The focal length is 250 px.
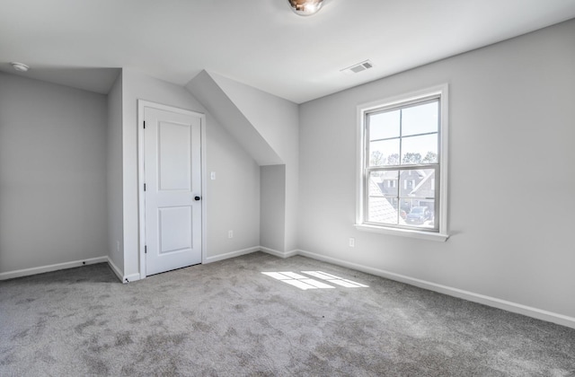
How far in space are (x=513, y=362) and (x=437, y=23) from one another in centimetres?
252

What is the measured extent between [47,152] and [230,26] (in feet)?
9.93

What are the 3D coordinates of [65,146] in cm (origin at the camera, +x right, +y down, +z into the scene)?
(-301, -57, 338)

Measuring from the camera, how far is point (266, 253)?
4125 millimetres

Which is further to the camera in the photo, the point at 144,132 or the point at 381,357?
the point at 144,132

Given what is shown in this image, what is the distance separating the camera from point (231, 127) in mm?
3719

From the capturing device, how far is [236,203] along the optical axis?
3990 mm

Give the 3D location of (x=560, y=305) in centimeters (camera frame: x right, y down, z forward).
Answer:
(222, 96, 204)

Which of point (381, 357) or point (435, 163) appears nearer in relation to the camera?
point (381, 357)

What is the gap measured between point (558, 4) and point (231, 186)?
377cm

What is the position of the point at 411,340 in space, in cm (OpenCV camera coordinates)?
(92, 113, 185)

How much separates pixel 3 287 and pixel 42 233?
72cm

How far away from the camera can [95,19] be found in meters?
1.95

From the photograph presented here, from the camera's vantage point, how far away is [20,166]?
3.06 metres

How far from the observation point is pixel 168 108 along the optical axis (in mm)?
3193

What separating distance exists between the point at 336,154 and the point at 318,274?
1646mm

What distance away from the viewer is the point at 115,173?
3.19 metres

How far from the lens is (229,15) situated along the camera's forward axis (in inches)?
76.4

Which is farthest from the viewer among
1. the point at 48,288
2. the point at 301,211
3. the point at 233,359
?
the point at 301,211

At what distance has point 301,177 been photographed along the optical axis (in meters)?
4.02

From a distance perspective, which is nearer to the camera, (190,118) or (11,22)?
(11,22)

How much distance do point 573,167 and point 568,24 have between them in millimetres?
1145

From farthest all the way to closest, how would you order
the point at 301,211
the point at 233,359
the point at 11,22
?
the point at 301,211
the point at 11,22
the point at 233,359
